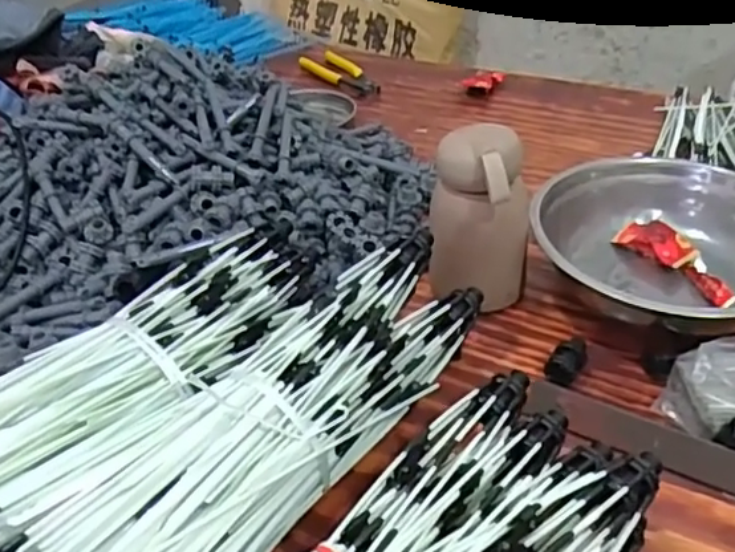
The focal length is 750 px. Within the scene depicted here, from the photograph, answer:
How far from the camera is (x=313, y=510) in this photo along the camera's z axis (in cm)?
44.8

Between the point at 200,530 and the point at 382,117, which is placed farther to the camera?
the point at 382,117

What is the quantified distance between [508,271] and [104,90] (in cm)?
47.0

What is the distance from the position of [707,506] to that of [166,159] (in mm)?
547

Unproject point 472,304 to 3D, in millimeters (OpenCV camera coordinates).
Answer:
(72, 19, 510)

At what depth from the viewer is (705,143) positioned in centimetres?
80.2

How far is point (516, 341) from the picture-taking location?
0.606m

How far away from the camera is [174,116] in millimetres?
755

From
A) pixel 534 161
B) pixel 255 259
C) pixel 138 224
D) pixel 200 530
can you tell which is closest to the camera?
pixel 200 530

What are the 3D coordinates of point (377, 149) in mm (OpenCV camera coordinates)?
(12, -147, 868)

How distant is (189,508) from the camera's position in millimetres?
381

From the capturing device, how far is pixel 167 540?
367mm

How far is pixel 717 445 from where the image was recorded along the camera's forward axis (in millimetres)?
482

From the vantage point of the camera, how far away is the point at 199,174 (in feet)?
2.278

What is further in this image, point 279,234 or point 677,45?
point 677,45

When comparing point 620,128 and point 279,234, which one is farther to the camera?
point 620,128

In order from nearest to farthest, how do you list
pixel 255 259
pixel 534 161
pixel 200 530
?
pixel 200 530 < pixel 255 259 < pixel 534 161

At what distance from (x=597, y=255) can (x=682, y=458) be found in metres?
0.248

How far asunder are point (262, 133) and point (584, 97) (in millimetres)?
483

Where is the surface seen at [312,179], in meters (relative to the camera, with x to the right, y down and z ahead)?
(-0.054, -0.095, 0.738)

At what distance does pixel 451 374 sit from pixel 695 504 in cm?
18.6

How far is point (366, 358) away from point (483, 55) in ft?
5.961

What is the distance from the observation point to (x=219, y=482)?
15.43 inches
